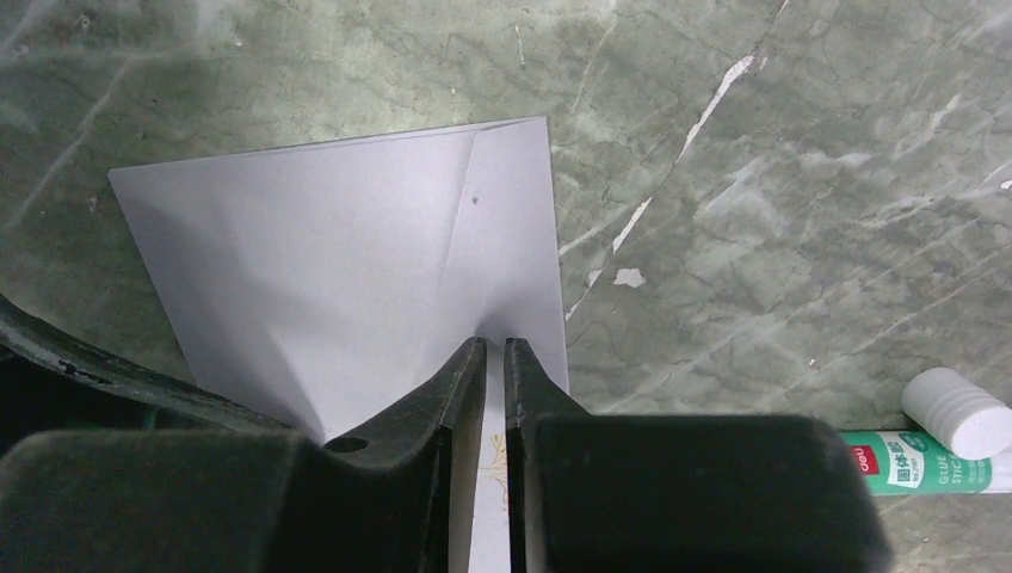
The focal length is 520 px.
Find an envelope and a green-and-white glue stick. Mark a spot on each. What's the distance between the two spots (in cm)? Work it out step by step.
Envelope: pixel (343, 253), depth ≈ 14.0 cm
Green-and-white glue stick: pixel (908, 466), depth ≈ 15.7 cm
Difference in the image plane ≈ 17.9 cm
Depth difference = 15.7 − 14.0 = 1.7 cm
Straight-line distance = √(difference in the image plane² + depth difference²) = √(17.9² + 1.7²) = 18.0 cm
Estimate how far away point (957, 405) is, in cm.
15.2
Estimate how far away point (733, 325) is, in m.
0.155
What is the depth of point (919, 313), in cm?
15.6
